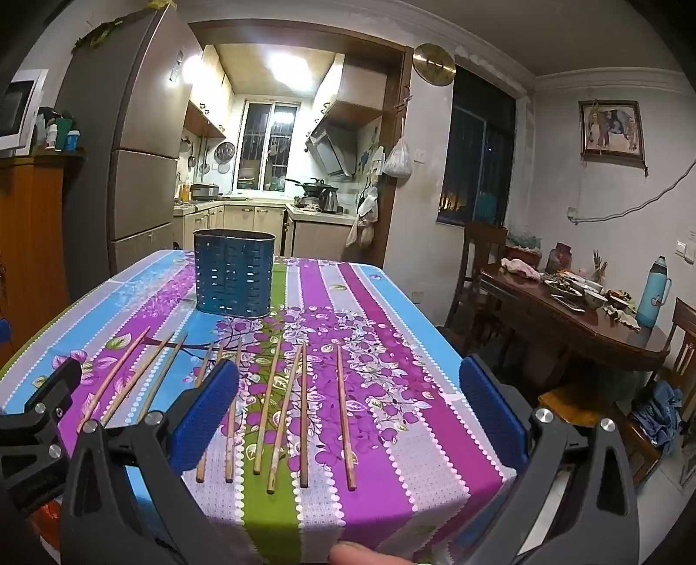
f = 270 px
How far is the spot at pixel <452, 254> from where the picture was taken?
1.924 metres
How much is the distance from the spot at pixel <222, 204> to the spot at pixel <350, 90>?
1.999 metres
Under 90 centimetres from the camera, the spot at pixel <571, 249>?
no
